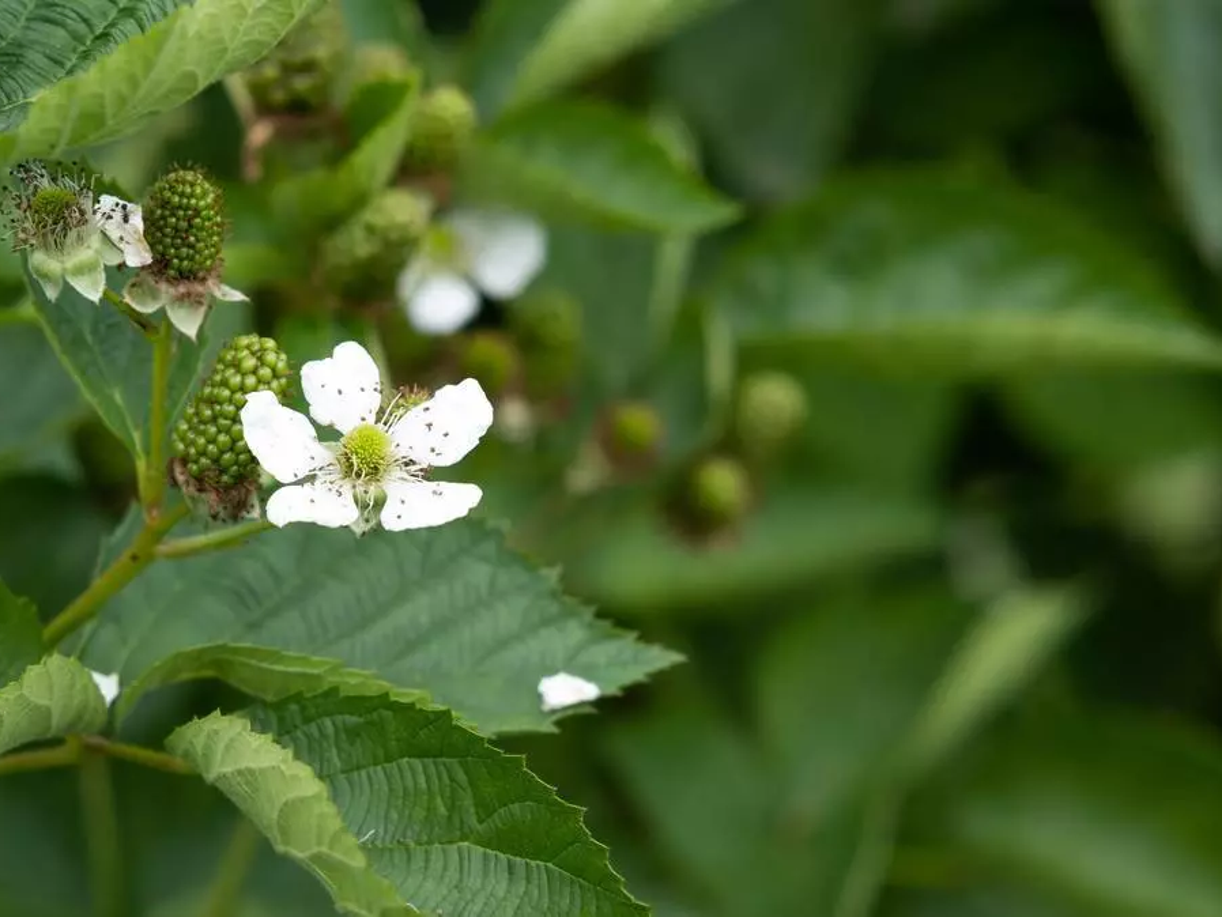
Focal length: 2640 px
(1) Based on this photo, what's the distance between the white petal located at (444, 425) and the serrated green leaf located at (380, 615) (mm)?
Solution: 30
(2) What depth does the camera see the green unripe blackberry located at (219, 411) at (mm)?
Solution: 303
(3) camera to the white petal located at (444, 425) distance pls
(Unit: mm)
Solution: 317
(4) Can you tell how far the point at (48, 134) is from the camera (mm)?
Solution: 283
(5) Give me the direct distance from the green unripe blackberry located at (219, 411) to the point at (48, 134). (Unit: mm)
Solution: 39
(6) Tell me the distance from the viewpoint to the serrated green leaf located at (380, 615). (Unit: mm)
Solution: 334
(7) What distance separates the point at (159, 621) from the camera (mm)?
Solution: 333
